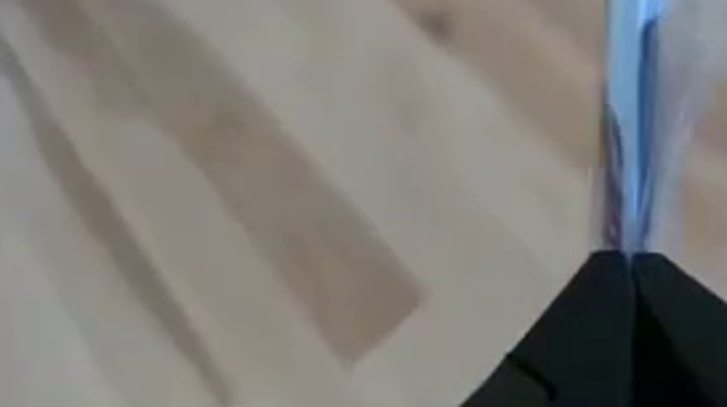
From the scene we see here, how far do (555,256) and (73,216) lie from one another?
0.835 ft

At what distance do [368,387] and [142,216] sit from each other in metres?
0.159

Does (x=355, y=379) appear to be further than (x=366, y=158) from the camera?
No

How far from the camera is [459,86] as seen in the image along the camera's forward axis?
1.412 feet

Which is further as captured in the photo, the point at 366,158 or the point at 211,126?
the point at 211,126

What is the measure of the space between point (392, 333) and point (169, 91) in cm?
20.2

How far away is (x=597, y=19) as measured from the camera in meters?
0.417

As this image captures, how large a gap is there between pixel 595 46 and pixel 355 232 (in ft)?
0.481

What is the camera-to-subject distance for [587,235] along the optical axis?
37.0 centimetres

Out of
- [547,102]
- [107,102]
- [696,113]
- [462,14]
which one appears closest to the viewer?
[696,113]

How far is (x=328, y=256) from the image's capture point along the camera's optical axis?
0.415 metres

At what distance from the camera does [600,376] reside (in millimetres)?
70

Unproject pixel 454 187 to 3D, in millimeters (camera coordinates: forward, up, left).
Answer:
(406, 7, -43)

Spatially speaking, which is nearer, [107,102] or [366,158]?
[366,158]

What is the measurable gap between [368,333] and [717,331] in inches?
12.50

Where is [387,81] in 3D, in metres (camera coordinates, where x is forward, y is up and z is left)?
(0.449, 0.063, -0.013)

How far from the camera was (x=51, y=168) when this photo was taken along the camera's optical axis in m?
0.506

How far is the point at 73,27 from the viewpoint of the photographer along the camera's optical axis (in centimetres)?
55.4

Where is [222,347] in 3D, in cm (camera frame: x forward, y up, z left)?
(41.6, -6.4, 6.0)

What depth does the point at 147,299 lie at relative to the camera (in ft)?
1.452

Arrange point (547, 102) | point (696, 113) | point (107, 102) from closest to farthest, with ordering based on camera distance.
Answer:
point (696, 113)
point (547, 102)
point (107, 102)

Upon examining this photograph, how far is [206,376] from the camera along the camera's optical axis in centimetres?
41.2

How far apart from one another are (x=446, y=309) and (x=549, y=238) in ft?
0.180
